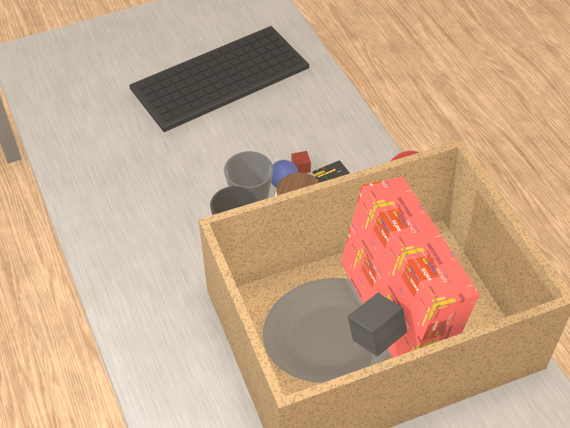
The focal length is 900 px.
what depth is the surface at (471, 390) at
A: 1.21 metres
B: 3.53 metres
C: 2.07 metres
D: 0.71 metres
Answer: A
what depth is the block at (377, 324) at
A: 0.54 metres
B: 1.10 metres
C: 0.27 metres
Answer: B
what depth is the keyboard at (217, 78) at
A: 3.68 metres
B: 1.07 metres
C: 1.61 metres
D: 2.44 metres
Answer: C
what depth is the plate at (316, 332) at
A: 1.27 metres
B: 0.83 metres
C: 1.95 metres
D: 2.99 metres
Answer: A
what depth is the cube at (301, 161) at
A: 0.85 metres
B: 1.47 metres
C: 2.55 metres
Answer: B
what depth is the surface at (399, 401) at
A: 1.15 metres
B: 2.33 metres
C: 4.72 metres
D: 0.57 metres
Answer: A
